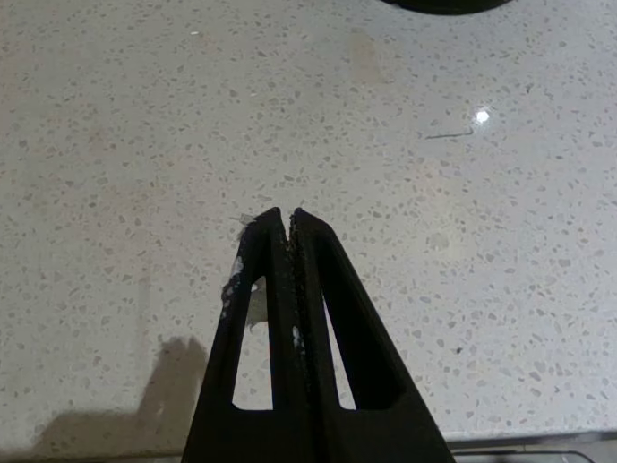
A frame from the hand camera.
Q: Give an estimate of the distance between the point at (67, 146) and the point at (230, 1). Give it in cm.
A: 13.4 centimetres
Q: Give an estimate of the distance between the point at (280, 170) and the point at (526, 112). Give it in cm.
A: 13.5 centimetres
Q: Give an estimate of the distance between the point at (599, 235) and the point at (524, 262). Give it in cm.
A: 4.1 centimetres
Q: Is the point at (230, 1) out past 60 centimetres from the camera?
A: no
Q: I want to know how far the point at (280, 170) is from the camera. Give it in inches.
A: 11.6 inches
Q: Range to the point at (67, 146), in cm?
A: 28.8 centimetres
